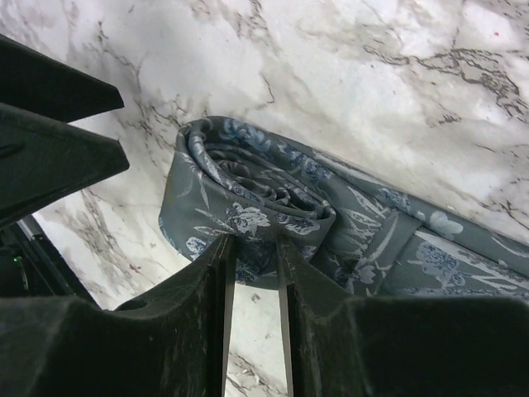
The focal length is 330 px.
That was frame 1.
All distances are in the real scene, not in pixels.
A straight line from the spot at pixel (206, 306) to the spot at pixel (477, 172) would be 11.7cm long.
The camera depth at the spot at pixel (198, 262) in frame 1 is 10.6cm.
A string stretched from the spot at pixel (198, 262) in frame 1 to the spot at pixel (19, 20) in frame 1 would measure 32.8cm.
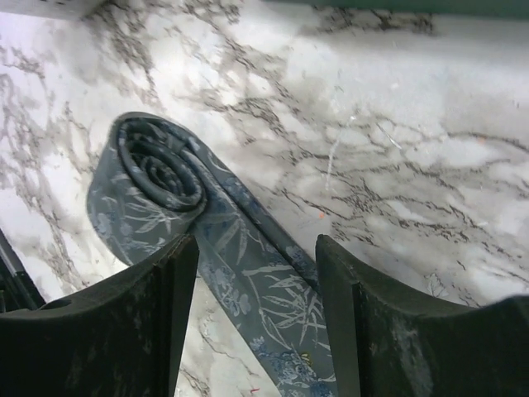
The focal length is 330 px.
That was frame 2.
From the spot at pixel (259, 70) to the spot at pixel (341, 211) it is 10.2cm.
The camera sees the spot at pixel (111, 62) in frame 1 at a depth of 23.4cm.
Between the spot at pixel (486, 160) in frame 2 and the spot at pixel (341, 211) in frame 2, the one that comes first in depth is the spot at pixel (486, 160) in frame 2.
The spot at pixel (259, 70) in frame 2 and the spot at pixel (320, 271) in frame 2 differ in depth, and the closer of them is the spot at pixel (320, 271) in frame 2.
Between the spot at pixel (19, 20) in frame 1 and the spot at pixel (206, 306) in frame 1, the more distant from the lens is the spot at pixel (19, 20) in frame 1.
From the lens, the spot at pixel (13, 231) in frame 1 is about 35.9cm away.
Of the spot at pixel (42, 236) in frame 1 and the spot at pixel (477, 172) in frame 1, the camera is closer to the spot at pixel (477, 172) in frame 1.
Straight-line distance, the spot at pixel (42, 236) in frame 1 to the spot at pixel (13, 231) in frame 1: 4.4cm.
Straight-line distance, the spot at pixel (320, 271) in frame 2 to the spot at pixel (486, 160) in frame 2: 8.7cm.
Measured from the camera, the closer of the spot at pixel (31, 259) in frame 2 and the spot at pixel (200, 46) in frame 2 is the spot at pixel (200, 46) in frame 2.
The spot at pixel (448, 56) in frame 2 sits 14.5cm from the camera.
